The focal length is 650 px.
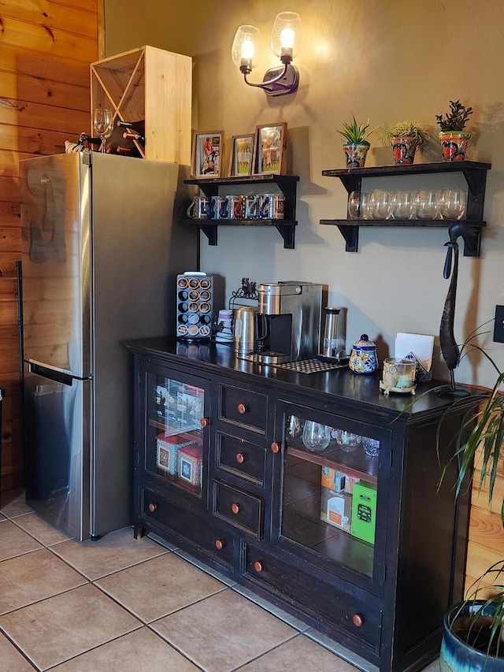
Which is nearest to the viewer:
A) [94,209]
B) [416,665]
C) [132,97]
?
[416,665]

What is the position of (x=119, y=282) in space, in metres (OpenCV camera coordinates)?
(-0.59, -0.24, 2.90)

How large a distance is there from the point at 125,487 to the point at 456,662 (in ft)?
5.52

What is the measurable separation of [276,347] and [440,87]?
44.7 inches

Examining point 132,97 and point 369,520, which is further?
point 132,97

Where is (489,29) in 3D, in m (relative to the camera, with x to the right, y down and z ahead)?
(0.78, -1.00, 2.13)

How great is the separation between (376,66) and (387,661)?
2.07 meters

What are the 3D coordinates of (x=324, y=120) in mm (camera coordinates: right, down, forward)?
(299, -883, 2674)

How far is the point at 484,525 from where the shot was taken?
2.21 m

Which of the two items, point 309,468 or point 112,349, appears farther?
point 112,349

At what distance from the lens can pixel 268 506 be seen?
7.71ft

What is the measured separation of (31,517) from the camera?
126 inches

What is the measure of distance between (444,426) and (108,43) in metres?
2.80

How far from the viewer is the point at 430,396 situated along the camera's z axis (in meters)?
2.10

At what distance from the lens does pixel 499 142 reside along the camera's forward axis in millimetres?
2131

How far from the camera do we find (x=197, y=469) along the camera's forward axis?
2.69 m

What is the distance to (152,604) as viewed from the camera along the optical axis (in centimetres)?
245

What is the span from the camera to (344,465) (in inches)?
84.8

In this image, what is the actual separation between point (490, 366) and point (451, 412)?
0.27 metres

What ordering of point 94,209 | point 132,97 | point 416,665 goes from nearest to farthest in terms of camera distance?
point 416,665
point 94,209
point 132,97

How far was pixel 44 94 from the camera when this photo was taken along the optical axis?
11.1 ft

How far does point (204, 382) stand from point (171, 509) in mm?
639

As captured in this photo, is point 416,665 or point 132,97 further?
point 132,97
